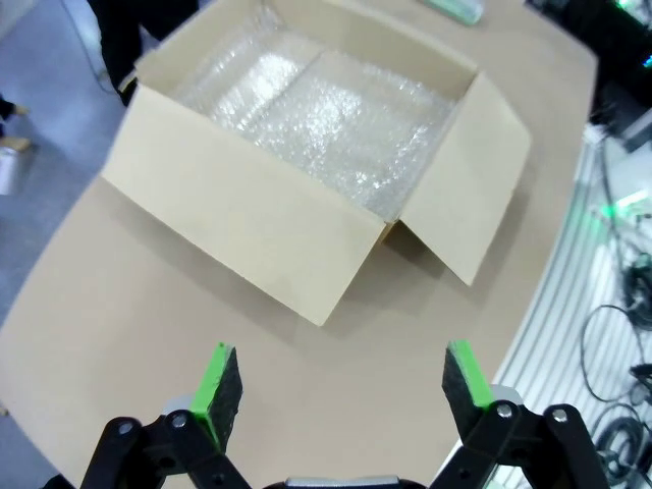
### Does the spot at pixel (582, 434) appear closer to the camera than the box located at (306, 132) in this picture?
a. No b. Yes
b

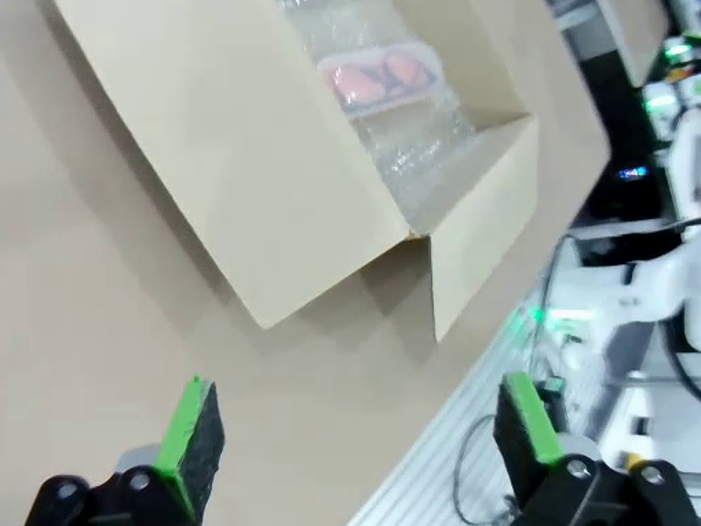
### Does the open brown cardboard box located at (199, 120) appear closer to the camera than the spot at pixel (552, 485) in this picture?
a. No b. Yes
a

